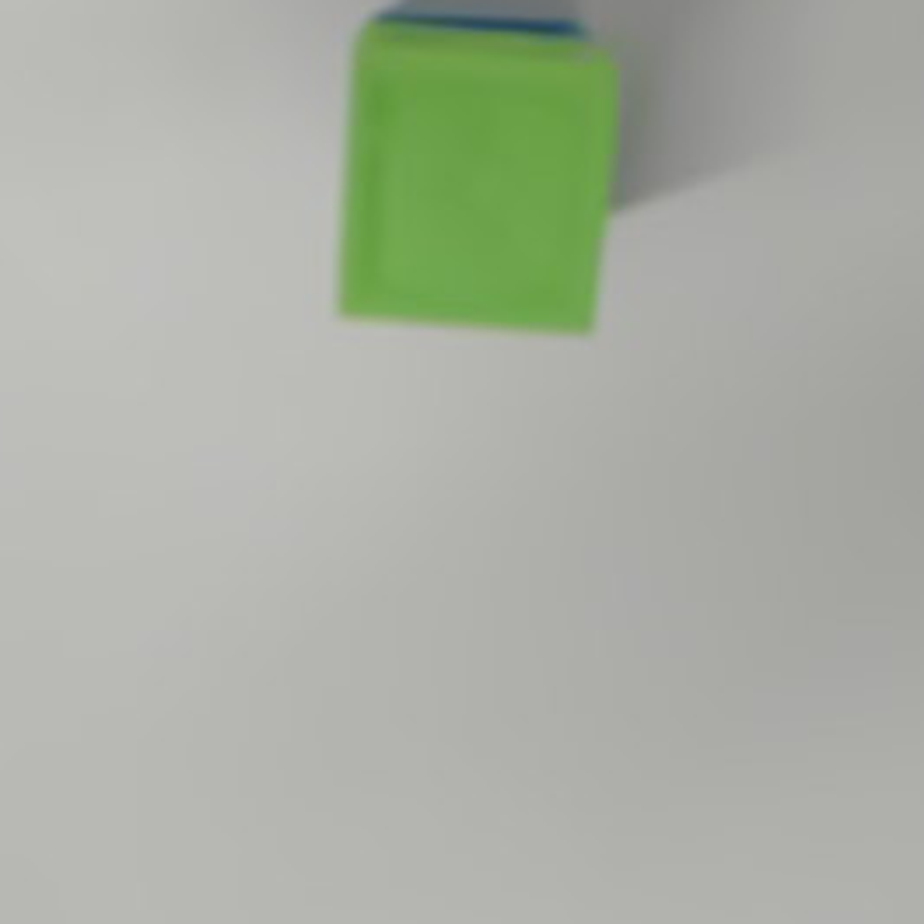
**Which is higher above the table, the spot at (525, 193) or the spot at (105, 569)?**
The spot at (525, 193)

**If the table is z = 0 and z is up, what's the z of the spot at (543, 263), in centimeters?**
10.9 cm

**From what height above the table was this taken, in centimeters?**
46.2 cm

